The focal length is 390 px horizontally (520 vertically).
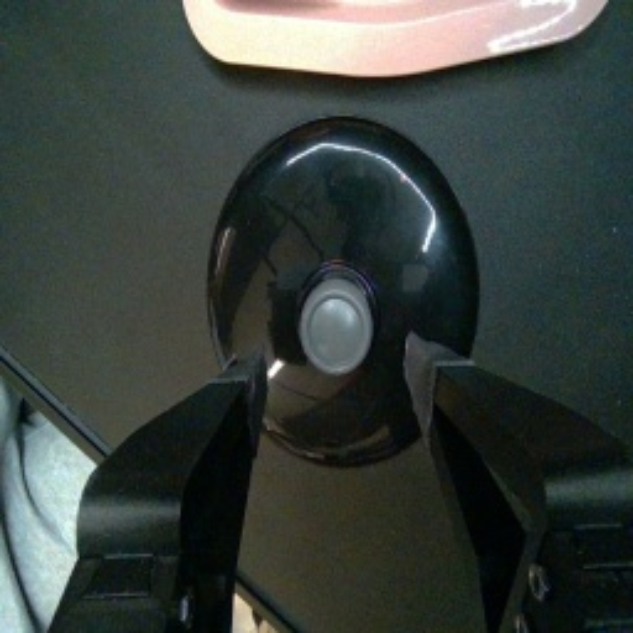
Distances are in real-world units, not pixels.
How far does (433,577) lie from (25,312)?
0.234m

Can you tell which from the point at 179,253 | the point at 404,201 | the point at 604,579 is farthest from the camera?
the point at 179,253

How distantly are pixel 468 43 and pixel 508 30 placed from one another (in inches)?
0.56

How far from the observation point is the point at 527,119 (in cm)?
15.1

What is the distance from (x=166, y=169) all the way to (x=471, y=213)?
131mm

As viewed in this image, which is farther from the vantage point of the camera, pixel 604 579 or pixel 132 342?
pixel 132 342

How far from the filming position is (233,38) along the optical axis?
0.147 m

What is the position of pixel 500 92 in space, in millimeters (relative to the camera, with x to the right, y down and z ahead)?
(72, -66, 150)

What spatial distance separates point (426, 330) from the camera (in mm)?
147

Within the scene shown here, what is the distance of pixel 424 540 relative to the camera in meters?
0.200

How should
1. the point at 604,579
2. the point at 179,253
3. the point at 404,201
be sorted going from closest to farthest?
the point at 604,579 → the point at 404,201 → the point at 179,253

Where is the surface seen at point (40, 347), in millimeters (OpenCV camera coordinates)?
(-141, 11, 197)

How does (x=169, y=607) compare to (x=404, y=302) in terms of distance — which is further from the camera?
(x=404, y=302)

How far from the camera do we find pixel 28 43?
0.169 meters

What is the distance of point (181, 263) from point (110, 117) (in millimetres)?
56

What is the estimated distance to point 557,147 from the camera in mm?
152

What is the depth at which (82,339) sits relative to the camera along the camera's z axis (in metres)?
0.193

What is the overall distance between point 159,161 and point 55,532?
373mm

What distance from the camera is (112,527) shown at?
0.236 ft

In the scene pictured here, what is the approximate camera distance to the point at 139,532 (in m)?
0.072

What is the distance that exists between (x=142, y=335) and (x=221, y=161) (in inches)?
2.94

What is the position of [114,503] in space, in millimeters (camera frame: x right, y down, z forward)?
(-38, 27, 74)

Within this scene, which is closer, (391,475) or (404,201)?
(404,201)
